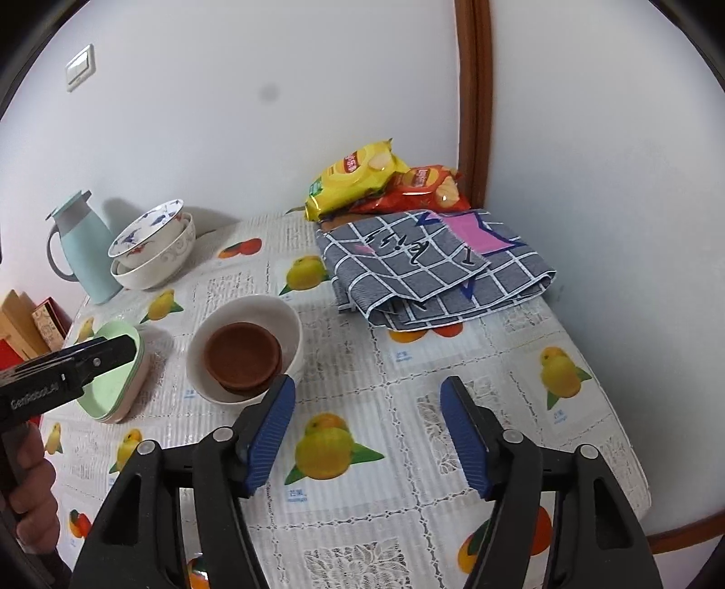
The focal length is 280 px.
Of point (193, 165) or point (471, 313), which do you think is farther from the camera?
point (193, 165)

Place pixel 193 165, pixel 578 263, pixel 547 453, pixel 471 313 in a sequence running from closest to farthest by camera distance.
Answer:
1. pixel 547 453
2. pixel 471 313
3. pixel 578 263
4. pixel 193 165

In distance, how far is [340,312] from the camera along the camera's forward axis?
307 mm

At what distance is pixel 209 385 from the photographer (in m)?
0.219

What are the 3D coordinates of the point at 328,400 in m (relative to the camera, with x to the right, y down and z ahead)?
(-0.037, 0.086, 0.252)

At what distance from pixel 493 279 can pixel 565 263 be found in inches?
7.85

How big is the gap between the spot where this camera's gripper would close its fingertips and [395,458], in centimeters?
12.1

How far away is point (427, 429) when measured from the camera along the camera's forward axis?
0.224 meters

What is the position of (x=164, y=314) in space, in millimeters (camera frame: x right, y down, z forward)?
(-310, 7, 343)

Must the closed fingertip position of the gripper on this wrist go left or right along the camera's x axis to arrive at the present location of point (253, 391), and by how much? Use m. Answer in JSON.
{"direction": "left", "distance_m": 0.099}

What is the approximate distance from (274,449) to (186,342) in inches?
12.26

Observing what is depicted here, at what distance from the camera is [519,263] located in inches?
11.91

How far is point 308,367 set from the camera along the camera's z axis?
0.913 feet

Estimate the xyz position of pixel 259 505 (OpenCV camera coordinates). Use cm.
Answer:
(-9.2, 16.7, 18.1)

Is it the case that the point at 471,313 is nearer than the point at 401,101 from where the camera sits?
Yes

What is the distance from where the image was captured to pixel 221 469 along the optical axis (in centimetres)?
5.7

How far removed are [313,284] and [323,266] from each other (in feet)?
0.104

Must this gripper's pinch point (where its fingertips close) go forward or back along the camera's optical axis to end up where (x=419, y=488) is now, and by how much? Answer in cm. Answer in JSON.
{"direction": "forward", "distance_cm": 6.0}

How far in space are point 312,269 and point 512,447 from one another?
1.123ft

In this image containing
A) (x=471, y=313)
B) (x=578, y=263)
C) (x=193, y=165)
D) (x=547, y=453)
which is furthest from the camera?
(x=193, y=165)

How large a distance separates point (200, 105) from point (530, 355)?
25.60 inches

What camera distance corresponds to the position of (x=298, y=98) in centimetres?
39.8

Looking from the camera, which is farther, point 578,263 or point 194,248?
point 194,248

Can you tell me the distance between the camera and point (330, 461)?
21.1cm

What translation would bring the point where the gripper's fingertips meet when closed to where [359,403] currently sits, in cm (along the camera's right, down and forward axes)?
(-0.9, 5.0, 11.9)

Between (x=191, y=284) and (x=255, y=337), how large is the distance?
0.220 metres

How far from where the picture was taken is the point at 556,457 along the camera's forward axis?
6.6 centimetres
